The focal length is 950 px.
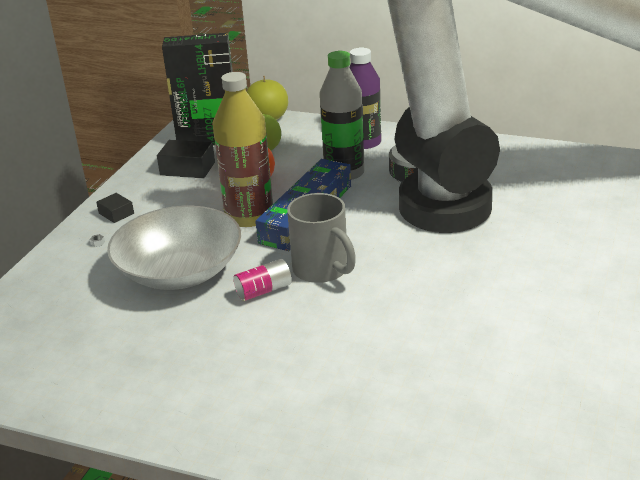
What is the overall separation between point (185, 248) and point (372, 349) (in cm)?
31.1

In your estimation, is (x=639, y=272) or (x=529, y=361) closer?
(x=529, y=361)

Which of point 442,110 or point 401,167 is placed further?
point 401,167

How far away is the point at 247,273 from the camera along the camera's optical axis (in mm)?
1111

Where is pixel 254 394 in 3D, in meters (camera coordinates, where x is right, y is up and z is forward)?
(-0.068, -0.160, 0.985)

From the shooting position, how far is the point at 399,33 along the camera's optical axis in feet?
3.598

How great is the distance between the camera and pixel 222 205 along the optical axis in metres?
1.310

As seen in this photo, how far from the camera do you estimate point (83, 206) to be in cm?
132.9

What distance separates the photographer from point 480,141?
3.840 ft

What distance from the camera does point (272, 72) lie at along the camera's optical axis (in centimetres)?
181.0

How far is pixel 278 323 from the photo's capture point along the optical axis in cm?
108.2

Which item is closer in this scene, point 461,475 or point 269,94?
point 461,475

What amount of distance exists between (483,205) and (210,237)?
13.79 inches

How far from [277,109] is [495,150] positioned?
423 millimetres

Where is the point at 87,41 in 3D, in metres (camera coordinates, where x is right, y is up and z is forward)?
(-0.681, 0.581, 2.787)

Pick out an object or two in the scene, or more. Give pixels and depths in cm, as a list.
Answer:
- box [313, 181]: 127.8 cm
- bottle [242, 153]: 119.9 cm

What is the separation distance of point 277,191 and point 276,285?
24.5cm

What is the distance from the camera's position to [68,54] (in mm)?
2837
